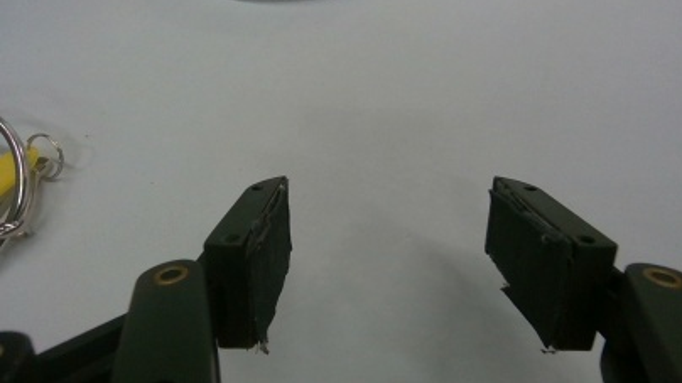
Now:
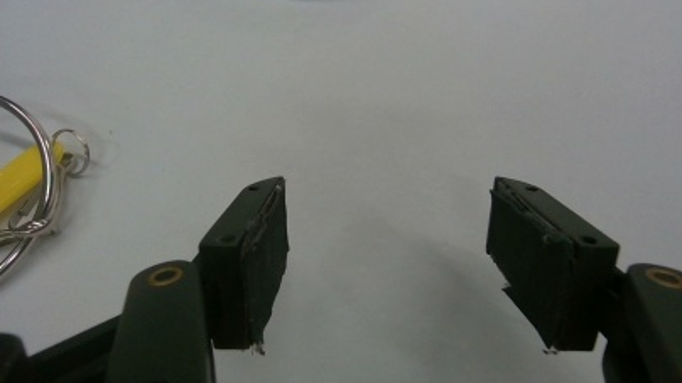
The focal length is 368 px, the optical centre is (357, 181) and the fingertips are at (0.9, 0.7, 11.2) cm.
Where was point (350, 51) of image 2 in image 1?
[327, 53]
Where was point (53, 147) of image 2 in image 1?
[27, 152]
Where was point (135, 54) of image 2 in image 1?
[112, 60]
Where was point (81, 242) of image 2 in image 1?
[56, 244]
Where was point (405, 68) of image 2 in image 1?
[385, 68]
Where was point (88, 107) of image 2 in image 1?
[64, 112]
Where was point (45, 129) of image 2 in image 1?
[20, 134]
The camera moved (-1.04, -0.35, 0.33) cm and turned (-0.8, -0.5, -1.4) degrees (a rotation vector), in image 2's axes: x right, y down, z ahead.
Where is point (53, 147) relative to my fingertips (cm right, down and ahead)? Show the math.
Same point in image 1: (27, 152)
Lens distortion: small
With the camera's turn undone = (27, 152) rotated by (0.8, 0.5, 1.4) degrees = (33, 139)
Parallax in x = 33 - 53 = -20 px
Pixels from centre = 33 - 357 = -324 px
Depth = (focal length × move right - pixels from centre × move ahead) / parallax = (368 × (-1.04) - (-324) × 0.33) / (-20) = (-382.72 - (-106.92)) / (-20) = -275.8 / (-20) = 13.8 cm
Right of the camera = (x - centre x) × depth / focal length = (53 - 357) × 13.8 / 368 = -11.4 cm
Down from the camera = (y - centre y) × depth / focal length = (147 - 181) × 13.8 / 368 = -1.3 cm
Offset = (right, down, depth) - fingertips = (-11.4, -1.3, 13.8) - (0.9, 0.7, 11.2) = (-12.3, -2.0, 2.6) cm
Would the fingertips close on that exact spot? no
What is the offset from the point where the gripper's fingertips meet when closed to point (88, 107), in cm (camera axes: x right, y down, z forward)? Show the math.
Same point in image 1: (64, 112)
Lens distortion: small
With the camera's turn undone = (64, 112) rotated by (0.8, 0.5, 1.4) degrees = (70, 100)
Parallax in x = 70 - 88 = -18 px
Pixels from centre = 70 - 357 = -287 px
Depth = (focal length × move right - pixels from centre × move ahead) / parallax = (368 × (-1.04) - (-287) × 0.33) / (-18) = (-382.72 - (-94.71)) / (-18) = -288.01 / (-18) = 16.0 cm
Right of the camera = (x - centre x) × depth / focal length = (88 - 357) × 16.0 / 368 = -11.7 cm
Down from the camera = (y - centre y) × depth / focal length = (107 - 181) × 16.0 / 368 = -3.2 cm
Offset = (right, down, depth) - fingertips = (-11.7, -3.2, 16.0) - (0.9, 0.7, 11.2) = (-12.6, -3.9, 4.8) cm
Would the fingertips close on that exact spot? no
